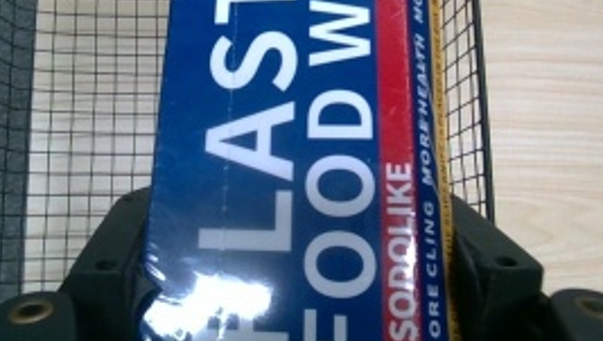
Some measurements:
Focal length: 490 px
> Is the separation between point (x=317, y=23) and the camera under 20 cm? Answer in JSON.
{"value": true}
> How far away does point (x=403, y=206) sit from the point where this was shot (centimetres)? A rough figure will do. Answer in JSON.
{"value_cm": 8}
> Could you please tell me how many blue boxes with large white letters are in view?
There is one blue box with large white letters.
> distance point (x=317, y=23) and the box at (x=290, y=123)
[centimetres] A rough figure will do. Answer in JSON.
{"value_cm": 2}
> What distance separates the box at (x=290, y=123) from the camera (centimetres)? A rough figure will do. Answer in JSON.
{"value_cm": 8}
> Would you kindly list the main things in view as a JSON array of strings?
["blue box with white lettering", "black wire mesh basket", "black gripper fingers", "light wood-grain surface"]
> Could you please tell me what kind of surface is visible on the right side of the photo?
A light wood-grain surface
